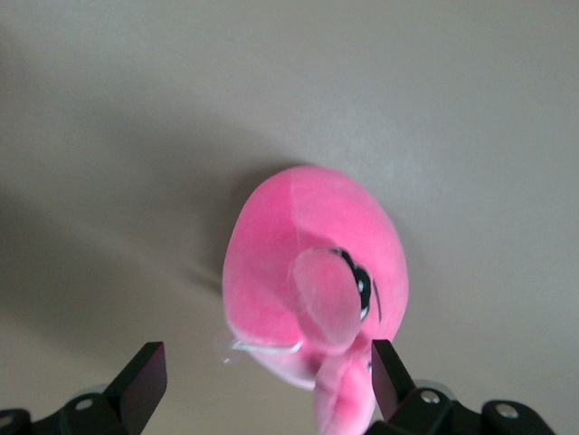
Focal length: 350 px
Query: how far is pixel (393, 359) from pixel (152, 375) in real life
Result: ~93 millimetres.
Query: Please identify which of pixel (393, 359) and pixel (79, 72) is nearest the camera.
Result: Pixel (393, 359).
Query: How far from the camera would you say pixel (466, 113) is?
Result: ~335 millimetres.
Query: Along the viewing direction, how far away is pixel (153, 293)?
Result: ~373 millimetres.
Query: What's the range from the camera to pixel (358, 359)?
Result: ~198 millimetres.
